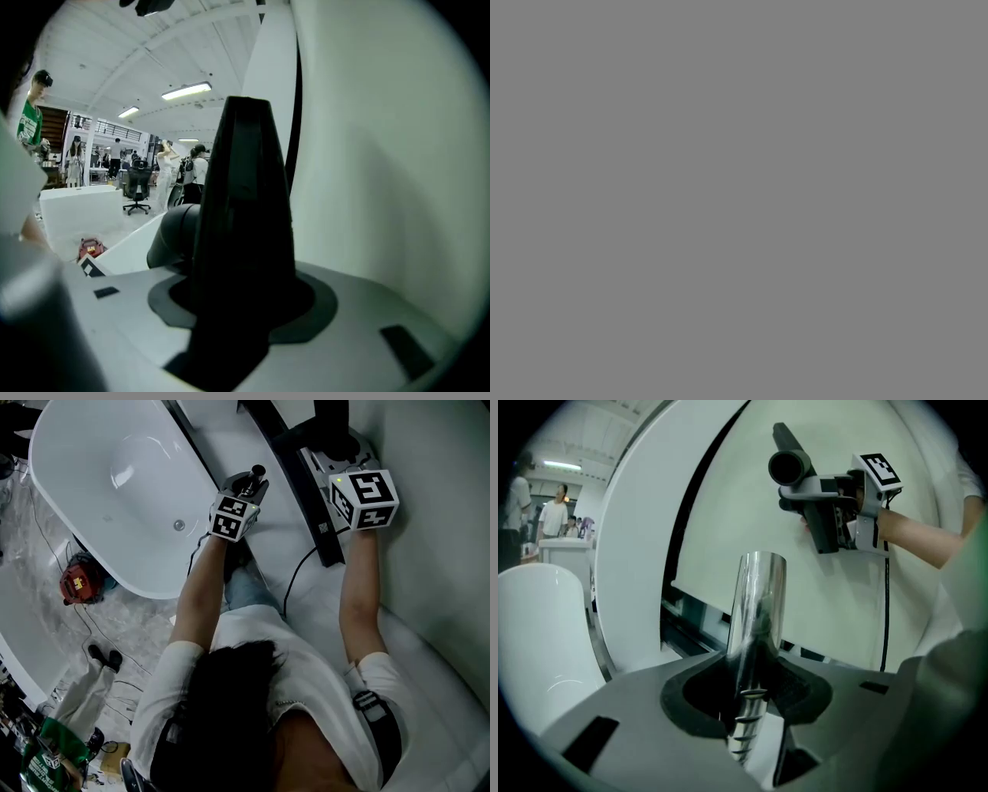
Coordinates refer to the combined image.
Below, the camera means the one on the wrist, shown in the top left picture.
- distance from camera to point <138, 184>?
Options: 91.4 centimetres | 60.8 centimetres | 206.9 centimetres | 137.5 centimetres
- 206.9 centimetres
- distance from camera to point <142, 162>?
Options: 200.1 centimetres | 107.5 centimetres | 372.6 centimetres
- 200.1 centimetres
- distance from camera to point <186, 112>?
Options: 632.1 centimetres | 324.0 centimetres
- 324.0 centimetres
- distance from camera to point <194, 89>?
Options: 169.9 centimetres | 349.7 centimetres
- 169.9 centimetres
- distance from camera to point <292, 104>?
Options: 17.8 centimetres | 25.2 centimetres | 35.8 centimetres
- 35.8 centimetres
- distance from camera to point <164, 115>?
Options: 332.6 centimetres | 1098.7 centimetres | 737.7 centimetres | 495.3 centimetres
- 332.6 centimetres
